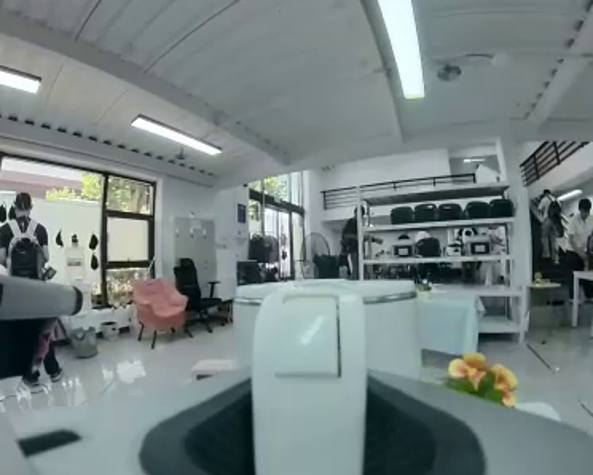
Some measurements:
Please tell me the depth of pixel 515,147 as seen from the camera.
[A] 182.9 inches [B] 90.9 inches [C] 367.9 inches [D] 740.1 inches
B
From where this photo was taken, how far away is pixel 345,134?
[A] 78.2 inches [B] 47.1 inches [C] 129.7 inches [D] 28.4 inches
C
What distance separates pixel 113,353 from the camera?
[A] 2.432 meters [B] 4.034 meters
A
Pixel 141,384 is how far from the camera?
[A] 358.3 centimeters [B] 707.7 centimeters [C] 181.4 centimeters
C
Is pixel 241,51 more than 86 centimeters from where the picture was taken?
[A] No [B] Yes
B
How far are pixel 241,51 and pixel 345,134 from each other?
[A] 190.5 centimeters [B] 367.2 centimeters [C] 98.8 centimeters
A
